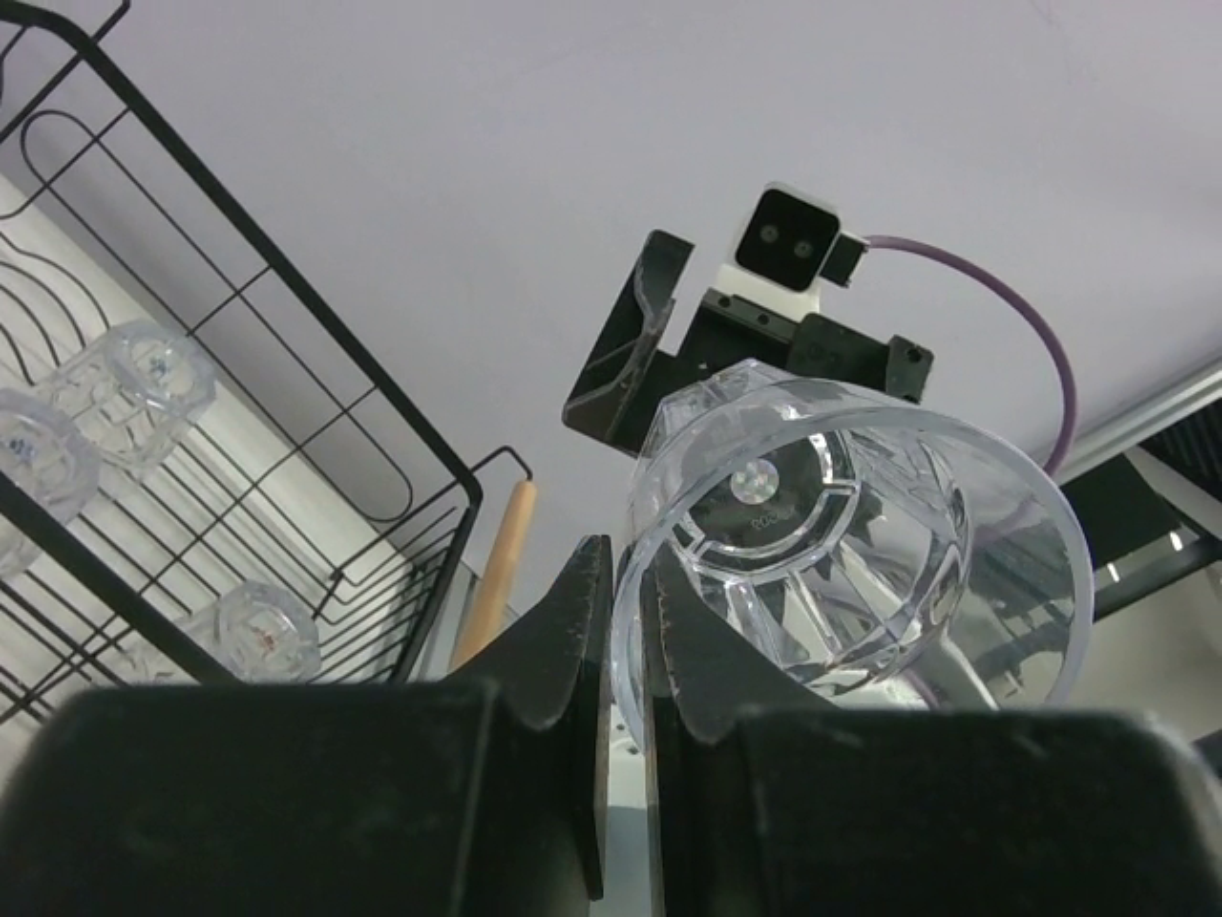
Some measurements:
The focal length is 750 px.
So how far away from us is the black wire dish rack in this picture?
0.672 m

